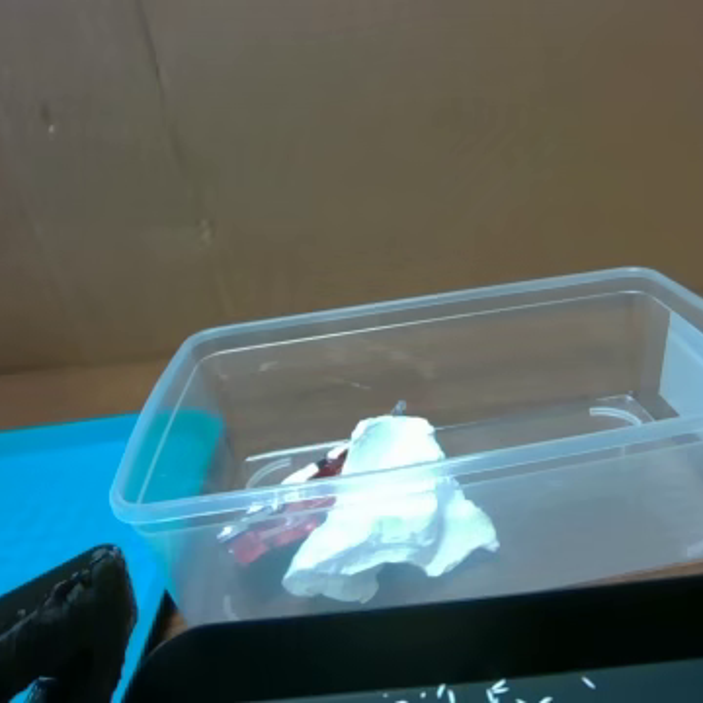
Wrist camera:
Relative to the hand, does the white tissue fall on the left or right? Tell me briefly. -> Easy: left.
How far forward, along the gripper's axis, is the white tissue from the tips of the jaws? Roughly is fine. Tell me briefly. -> 156 mm.
